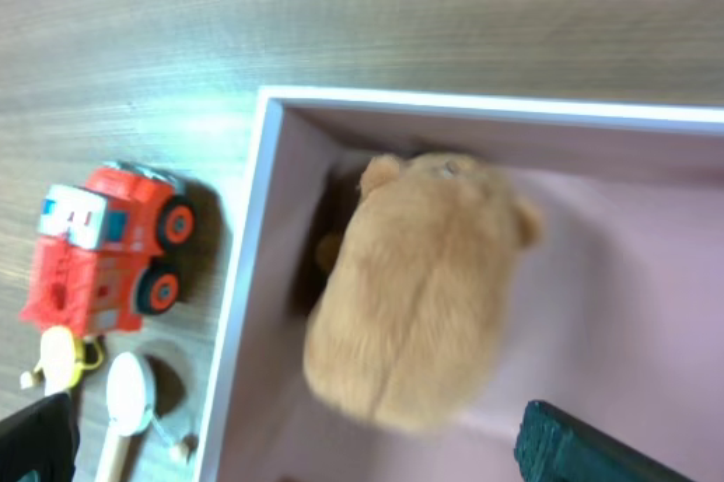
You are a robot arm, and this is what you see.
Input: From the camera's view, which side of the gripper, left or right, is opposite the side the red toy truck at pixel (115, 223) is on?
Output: right
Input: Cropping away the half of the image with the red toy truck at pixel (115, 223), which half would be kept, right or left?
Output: right
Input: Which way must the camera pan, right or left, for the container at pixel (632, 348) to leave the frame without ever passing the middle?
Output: left
